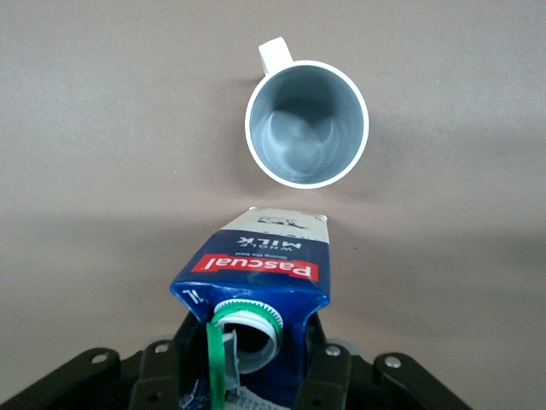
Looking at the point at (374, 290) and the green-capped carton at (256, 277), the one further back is the point at (374, 290).
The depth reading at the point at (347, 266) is 32 centimetres.
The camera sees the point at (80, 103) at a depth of 31 centimetres.
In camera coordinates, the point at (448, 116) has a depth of 30 centimetres.
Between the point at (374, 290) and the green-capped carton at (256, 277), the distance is 23 centimetres.
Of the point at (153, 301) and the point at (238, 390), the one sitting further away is the point at (153, 301).
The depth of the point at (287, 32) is 30 centimetres.
